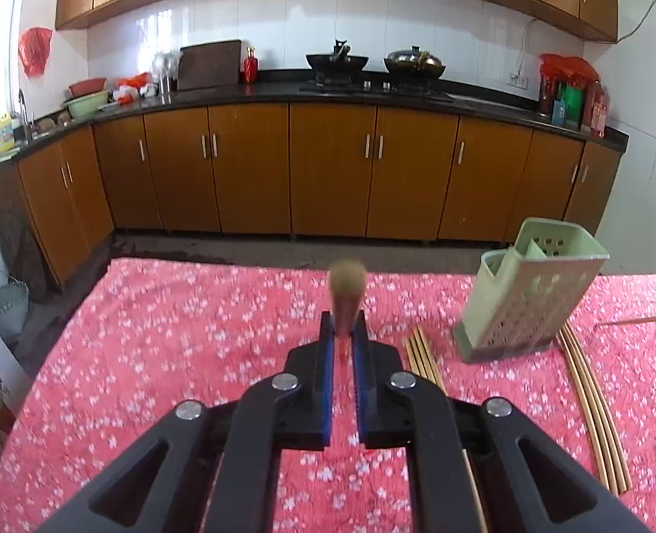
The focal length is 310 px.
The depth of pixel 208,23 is 1.38 m.
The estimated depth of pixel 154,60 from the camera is 1.40 m.
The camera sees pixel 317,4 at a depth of 1.32 m.
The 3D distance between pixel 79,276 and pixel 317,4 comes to 2.05 m.
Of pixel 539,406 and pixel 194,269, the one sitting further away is pixel 194,269.
